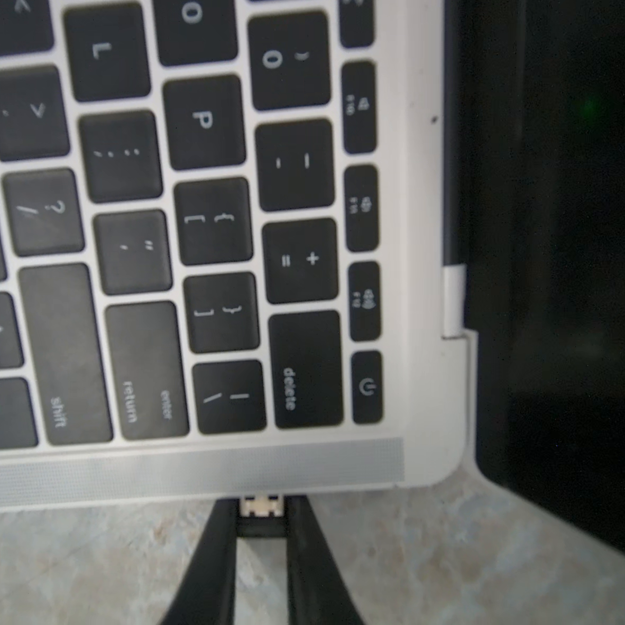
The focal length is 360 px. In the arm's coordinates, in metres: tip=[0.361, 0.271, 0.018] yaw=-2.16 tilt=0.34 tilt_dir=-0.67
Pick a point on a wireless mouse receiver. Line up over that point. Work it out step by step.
Wireless mouse receiver: at (261, 528)
Spot straight below the gripper: (268, 510)
Offset right in the picture ≈ -0.001 m
Offset up in the picture ≈ -0.004 m
Picture right, in the arm's axes = (cos(yaw), sin(yaw)) = (cos(-2.16), sin(-2.16)) = (-0.556, -0.831)
Picture up, in the arm's axes = (-sin(yaw), cos(yaw)) = (0.831, -0.556)
Move = offset right × picture right + offset up × picture up = -0.001 × (-0.556, -0.831) + (-0.004) × (0.831, -0.556) = (-0.003, 0.003) m
Target = tip + move = (0.361, 0.271) + (-0.003, 0.003) = (0.358, 0.274) m
Length of the move = √((-0.003)² + 0.003²) = 0.004 m
Lined up to begin with (within 0.02 m)? 0.004 < 0.02, so yes
